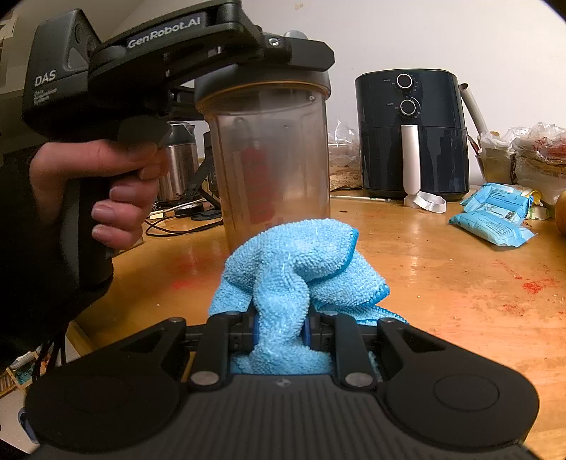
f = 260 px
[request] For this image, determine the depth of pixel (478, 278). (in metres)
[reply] I'd estimate 0.191 metres.
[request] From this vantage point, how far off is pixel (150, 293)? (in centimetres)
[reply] It's roughly 23.8 centimetres from the lens.
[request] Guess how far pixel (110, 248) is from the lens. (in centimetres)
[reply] 14.8 centimetres.
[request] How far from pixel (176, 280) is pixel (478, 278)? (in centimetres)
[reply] About 30.3 centimetres.
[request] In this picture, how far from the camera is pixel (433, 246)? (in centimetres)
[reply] Somewhere near 27.4 centimetres.
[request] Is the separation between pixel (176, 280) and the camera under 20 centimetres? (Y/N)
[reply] N
